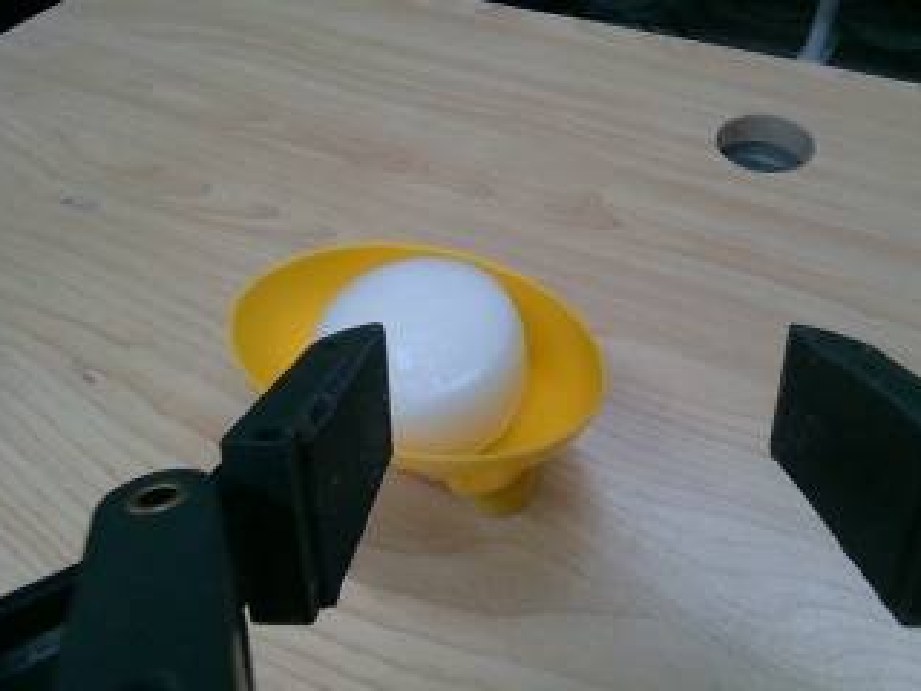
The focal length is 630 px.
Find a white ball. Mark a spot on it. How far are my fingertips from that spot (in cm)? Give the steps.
Where the fingertips would meet: at (580, 393), depth: about 11.2 cm
White ball: at (436, 300), depth: about 19.1 cm
Forward = object depth - fingertip depth = 19.1 - 11.2 = 7.9 cm
Right of the fingertips: about -3.8 cm
Down from the fingertips: about -2.2 cm
Distance = sqrt(forward^2 + right^2 + down^2) = sqrt(7.9^2 + (-3.8)^2 + (-2.2)^2) = 9.0 cm
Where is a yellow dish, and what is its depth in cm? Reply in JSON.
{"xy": [493, 476], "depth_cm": 17.5}
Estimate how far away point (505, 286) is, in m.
0.210
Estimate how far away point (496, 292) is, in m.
0.196
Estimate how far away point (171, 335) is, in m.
0.277
